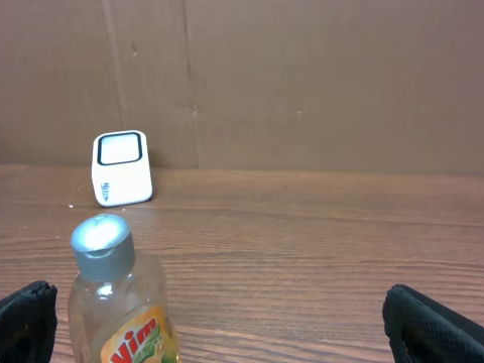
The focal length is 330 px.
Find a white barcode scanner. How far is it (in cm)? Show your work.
Location: (122, 182)
Endpoints: (92, 171), (148, 165)
Size in pixels = √((148 - 92)² + (171 - 165)²) = 56 px
Actual size ≈ 8.6 cm
Distance = focal length × actual size / size in pixels = 330 × 8.6 / 56 = 50.7 cm
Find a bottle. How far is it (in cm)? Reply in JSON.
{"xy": [122, 333], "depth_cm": 17.9}
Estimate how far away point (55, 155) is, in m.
0.707
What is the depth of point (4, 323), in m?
0.073
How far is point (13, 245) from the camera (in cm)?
44.1
